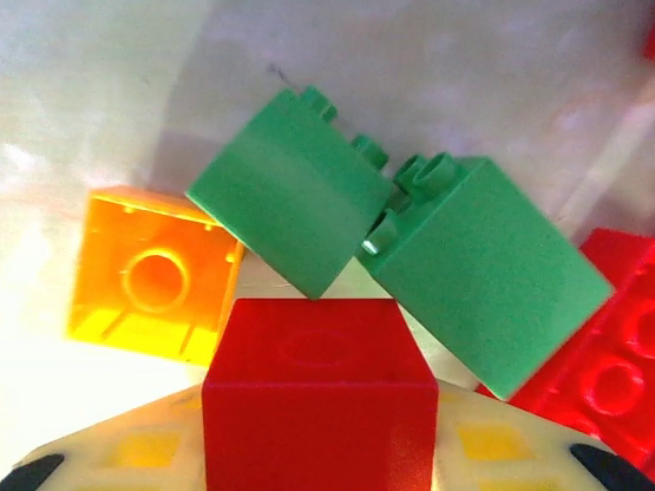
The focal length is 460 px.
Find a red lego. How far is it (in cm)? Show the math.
Position in the image: (320, 391)
Opposite edges: (203, 400), (437, 400)
Size in the image = 437 - 203 = 234 px
Real size ≈ 2.9 cm
Distance from the camera = focal length × real size / size in the image = 460 × 2.9 / 234 = 5.7 cm
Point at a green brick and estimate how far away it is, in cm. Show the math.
Position in the image: (464, 251)
Opposite edges: (394, 180), (558, 345)
Size in the image = √((558 - 394)² + (345 - 180)²) = 233 px
Real size ≈ 4.7 cm
Distance from the camera = focal length × real size / size in the image = 460 × 4.7 / 233 = 9.3 cm
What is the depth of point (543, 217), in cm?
8.8
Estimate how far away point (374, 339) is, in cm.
7.1
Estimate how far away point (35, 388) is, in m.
0.116
